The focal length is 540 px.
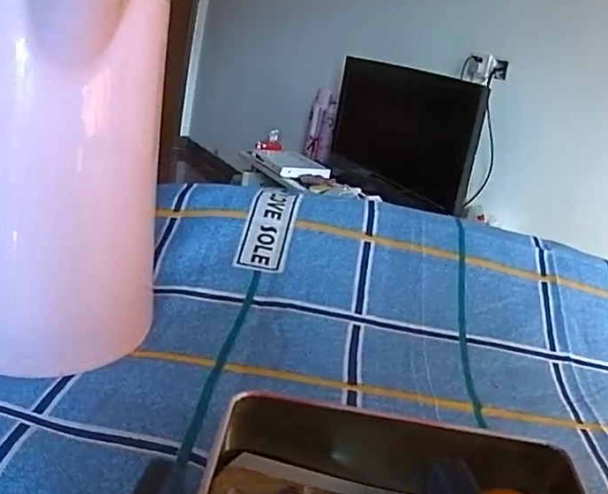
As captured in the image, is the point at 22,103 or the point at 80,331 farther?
the point at 80,331

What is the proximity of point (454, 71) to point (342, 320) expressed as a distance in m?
1.746

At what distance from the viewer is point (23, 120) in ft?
0.726

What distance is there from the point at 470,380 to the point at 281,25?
306.8cm

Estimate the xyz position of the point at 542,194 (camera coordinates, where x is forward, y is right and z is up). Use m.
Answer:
(1.567, 0.737, 0.183)

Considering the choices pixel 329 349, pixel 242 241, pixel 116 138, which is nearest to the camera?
pixel 116 138

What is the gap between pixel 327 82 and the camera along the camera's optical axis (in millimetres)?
2613

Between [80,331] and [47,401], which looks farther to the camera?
[80,331]

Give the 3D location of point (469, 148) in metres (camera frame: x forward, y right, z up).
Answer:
(1.603, 0.505, 0.315)

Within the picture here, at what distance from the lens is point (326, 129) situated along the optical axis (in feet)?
7.849

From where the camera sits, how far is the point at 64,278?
25.7 cm

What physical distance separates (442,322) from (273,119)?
9.491 feet

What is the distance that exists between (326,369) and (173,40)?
14.192 ft

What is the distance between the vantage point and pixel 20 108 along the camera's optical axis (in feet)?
0.718

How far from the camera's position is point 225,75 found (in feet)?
12.352

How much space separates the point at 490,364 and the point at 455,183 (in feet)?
4.559

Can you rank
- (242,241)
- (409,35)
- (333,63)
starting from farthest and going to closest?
(333,63), (409,35), (242,241)

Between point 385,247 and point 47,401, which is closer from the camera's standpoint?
point 47,401

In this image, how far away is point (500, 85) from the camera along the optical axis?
5.550 ft

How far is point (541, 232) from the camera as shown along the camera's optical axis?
1.570 m

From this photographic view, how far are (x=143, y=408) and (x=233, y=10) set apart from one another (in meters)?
3.861

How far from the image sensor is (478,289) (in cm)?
40.8

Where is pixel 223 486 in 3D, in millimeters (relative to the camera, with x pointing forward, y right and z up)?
(206, -34, -99)
